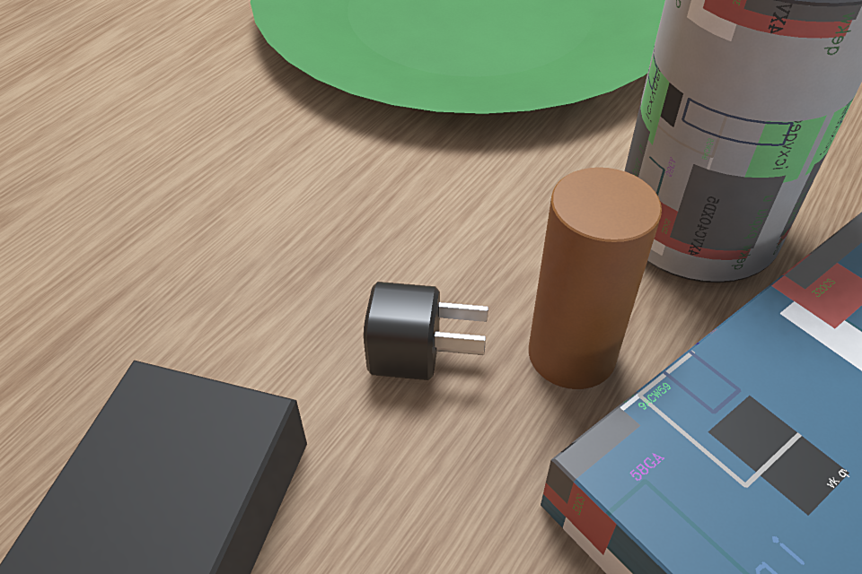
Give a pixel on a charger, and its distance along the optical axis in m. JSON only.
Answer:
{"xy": [414, 330], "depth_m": 0.250}

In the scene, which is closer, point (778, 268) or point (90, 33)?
point (778, 268)

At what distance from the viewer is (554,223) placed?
0.223 m

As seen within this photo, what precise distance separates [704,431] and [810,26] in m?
0.117

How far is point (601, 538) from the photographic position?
217mm

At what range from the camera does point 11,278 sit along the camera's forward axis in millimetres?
303

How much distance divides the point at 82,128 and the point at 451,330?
210 millimetres

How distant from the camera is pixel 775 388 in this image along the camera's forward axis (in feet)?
0.761

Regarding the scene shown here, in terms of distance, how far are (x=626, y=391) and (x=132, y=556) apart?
16.3cm

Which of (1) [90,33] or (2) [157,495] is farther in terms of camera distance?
(1) [90,33]

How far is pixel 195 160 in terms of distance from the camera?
0.349 m

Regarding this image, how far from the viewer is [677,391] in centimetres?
23.1

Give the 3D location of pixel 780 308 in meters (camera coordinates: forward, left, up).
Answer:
(0.252, -0.114, -0.007)

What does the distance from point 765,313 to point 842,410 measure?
3.9cm

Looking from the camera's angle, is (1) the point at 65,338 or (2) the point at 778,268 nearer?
(1) the point at 65,338

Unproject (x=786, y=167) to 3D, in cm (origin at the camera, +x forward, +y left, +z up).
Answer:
(25.3, -11.6, 3.9)

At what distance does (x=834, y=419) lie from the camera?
8.85 inches

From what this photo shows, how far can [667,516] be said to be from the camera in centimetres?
20.6
